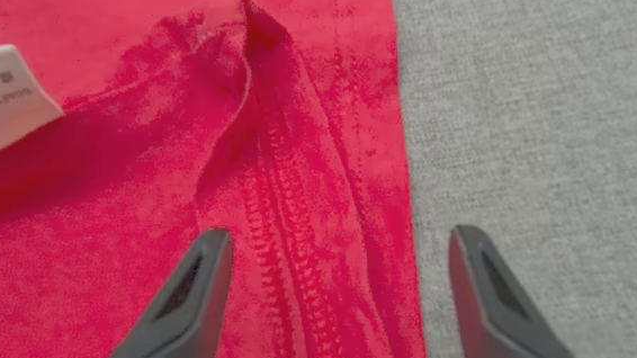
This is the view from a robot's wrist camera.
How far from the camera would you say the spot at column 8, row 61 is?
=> The camera is 0.137 meters from the spot at column 8, row 61.
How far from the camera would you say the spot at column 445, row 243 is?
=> The camera is 0.124 meters from the spot at column 445, row 243.
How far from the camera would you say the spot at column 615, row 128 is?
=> The camera is 0.131 meters from the spot at column 615, row 128.
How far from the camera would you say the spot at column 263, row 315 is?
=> The camera is 0.121 meters from the spot at column 263, row 315.
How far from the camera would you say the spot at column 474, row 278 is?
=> The camera is 0.090 meters from the spot at column 474, row 278.
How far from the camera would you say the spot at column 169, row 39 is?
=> The camera is 0.164 meters from the spot at column 169, row 39.
